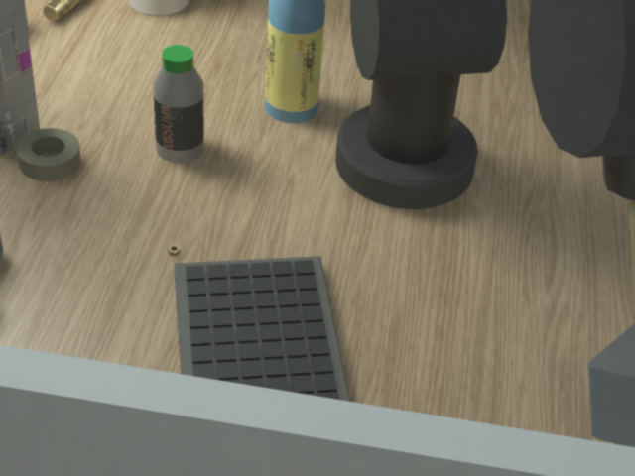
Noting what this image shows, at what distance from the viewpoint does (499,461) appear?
0.418 metres

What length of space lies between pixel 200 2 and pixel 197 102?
30.9cm

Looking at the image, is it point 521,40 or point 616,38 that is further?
point 521,40

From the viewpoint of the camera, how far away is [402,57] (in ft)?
3.181

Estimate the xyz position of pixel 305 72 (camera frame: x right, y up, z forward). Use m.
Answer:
(-0.012, 0.166, 1.128)

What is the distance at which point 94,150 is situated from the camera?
3.649ft

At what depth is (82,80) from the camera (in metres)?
1.201

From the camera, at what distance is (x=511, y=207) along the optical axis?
1.085 meters

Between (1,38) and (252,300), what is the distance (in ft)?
1.126

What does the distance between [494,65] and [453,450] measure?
2.090ft

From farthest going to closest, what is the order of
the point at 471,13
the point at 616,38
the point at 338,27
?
the point at 338,27 > the point at 471,13 > the point at 616,38

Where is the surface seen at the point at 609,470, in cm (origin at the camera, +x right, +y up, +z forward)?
(10.9, -8.7, 41.8)

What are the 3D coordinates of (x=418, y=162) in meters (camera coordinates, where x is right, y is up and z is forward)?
(0.096, 0.072, 1.068)

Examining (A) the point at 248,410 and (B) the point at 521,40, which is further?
(B) the point at 521,40

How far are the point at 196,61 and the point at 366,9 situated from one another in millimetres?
311

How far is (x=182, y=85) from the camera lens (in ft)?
3.451

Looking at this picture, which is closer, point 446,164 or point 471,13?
point 471,13

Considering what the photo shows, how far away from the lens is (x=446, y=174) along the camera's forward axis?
1062mm

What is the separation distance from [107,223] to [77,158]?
9.0 cm

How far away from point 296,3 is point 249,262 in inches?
10.53

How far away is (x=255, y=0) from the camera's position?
134.9 centimetres

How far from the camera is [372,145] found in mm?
1081

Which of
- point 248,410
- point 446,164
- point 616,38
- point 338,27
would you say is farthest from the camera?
point 338,27
